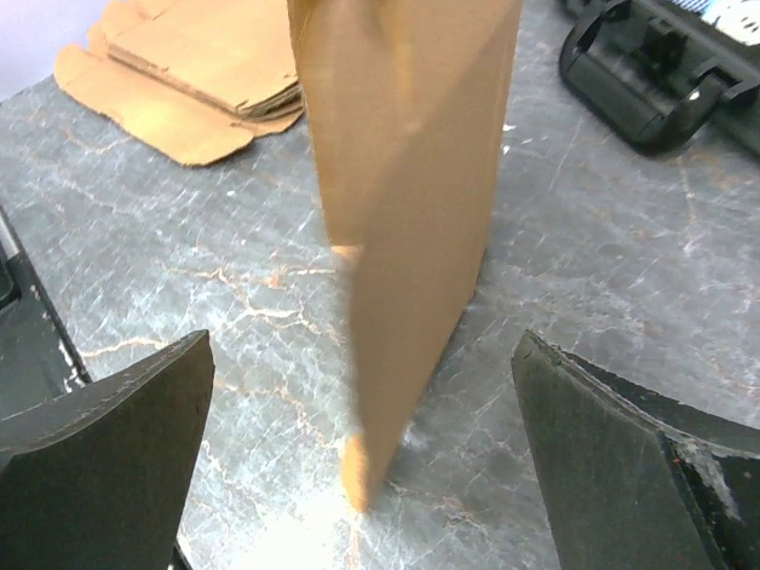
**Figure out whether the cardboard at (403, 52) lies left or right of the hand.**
right

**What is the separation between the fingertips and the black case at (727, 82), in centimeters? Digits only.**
31.2

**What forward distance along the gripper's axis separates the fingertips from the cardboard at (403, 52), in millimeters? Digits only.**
71

